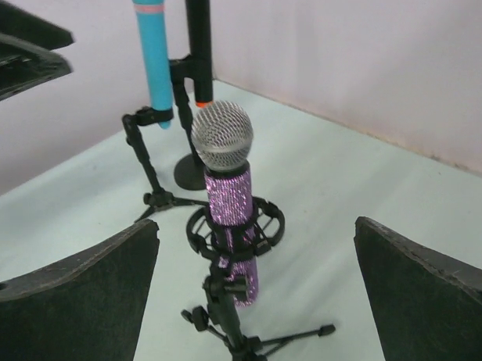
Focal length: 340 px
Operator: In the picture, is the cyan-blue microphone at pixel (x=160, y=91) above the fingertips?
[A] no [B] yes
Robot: B
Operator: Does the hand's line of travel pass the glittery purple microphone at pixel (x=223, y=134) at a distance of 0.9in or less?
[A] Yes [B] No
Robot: B
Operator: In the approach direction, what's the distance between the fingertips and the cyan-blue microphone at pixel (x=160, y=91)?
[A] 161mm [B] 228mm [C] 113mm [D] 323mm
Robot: D
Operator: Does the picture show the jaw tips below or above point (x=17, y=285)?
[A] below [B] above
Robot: B
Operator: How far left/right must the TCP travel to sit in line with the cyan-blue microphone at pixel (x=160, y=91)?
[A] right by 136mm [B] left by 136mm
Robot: B
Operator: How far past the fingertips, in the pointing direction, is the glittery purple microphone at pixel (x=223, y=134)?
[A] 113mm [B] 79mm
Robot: A
